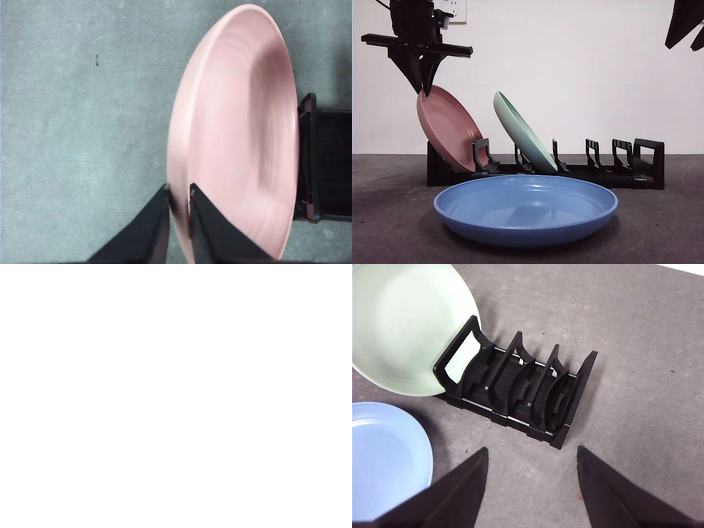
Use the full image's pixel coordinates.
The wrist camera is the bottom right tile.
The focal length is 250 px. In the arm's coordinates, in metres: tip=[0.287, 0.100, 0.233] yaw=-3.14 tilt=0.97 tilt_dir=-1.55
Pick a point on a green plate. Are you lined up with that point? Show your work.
Green plate: at (404, 325)
Spot straight below the gripper: (534, 519)
Gap right in the picture ≈ -0.173 m
Gap up in the picture ≈ 0.215 m
Picture right, in the arm's axes = (cos(yaw), sin(yaw)) = (cos(-3.14), sin(-3.14)) = (-1.000, -0.002)
Picture up, in the arm's axes = (-sin(yaw), cos(yaw)) = (0.002, -1.000)
Move = gap right × picture right + gap up × picture up = -0.173 × (-1.000, -0.002) + 0.215 × (0.002, -1.000) = (0.173, -0.215) m
New position = tip + move = (0.287, 0.100) + (0.173, -0.215) = (0.460, -0.115) m
Length of the move = √(0.173² + (-0.215)²) = 0.276 m
Lined up (within 0.02 m)? 0.276 ≥ 0.02, so no
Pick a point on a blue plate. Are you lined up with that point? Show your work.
Blue plate: at (385, 454)
Spot straight below the gripper: (534, 519)
Gap right in the picture ≈ -0.189 m
Gap up in the picture ≈ 0.069 m
Picture right, in the arm's axes = (cos(yaw), sin(yaw)) = (cos(-3.14), sin(-3.14)) = (-1.000, -0.002)
Picture up, in the arm's axes = (-sin(yaw), cos(yaw)) = (0.002, -1.000)
Move = gap right × picture right + gap up × picture up = -0.189 × (-1.000, -0.002) + 0.069 × (0.002, -1.000) = (0.189, -0.069) m
New position = tip + move = (0.287, 0.100) + (0.189, -0.069) = (0.476, 0.031) m
Length of the move = √(0.189² + (-0.069)²) = 0.201 m
Lined up (within 0.02 m)? 0.201 ≥ 0.02, so no
